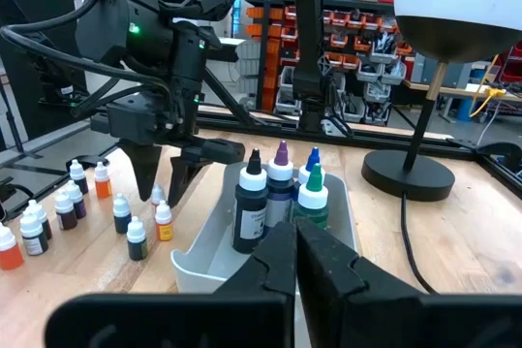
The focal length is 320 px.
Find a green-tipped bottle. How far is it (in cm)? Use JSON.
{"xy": [311, 208], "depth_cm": 29.2}
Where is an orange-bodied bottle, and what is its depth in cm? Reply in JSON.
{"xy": [5, 245], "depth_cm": 29.6}
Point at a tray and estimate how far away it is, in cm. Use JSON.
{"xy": [211, 261], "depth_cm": 33.1}
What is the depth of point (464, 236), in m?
0.424
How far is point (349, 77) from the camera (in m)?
2.185
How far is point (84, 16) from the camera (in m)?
0.284
